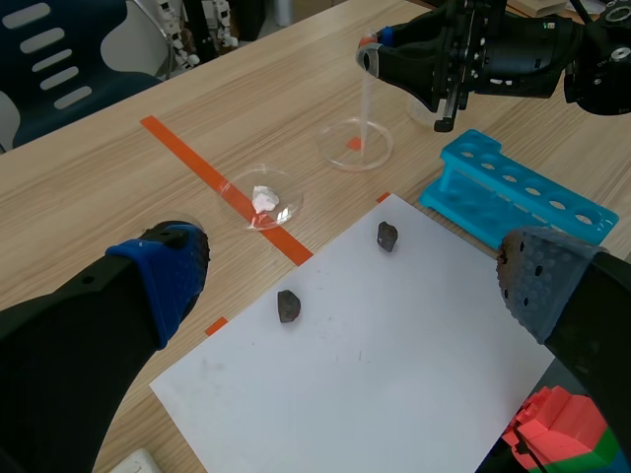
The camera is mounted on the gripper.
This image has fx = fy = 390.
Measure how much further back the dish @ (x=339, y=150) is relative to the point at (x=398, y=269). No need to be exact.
~10 cm.
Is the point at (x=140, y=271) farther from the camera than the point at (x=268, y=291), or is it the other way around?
The point at (x=268, y=291).
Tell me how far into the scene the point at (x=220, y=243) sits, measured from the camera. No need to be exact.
~39 cm.
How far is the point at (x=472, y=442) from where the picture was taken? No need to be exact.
~28 cm.
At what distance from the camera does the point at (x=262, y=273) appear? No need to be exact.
~37 cm.
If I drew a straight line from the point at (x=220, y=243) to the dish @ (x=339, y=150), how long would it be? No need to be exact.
~19 cm.
